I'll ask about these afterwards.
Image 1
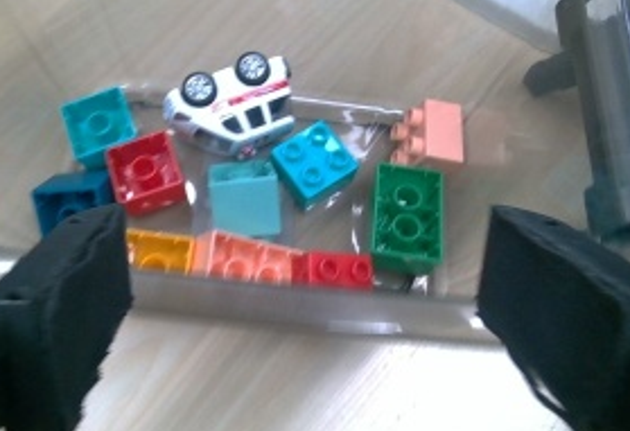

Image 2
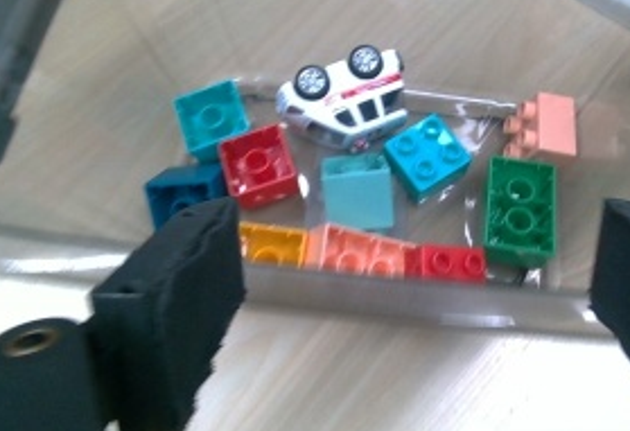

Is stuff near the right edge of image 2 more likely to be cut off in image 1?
no

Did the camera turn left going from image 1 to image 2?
yes

